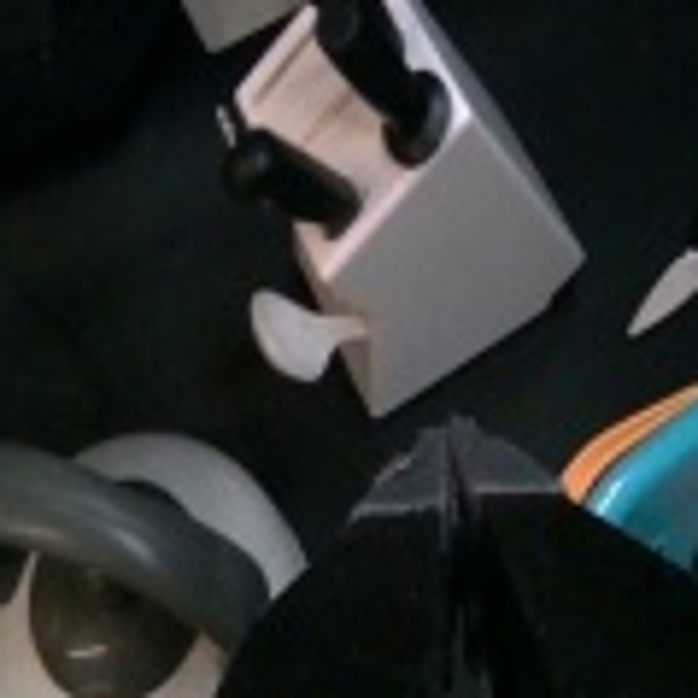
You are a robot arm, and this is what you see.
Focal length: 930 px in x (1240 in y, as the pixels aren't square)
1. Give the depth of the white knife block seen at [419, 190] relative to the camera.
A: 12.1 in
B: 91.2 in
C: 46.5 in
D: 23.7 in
A
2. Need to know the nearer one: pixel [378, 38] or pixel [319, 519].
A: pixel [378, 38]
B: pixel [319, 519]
A
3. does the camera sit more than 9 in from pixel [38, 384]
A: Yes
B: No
A
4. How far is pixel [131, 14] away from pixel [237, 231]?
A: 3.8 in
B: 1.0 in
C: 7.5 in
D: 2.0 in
A
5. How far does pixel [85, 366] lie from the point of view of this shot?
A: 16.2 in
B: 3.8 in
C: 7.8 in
A
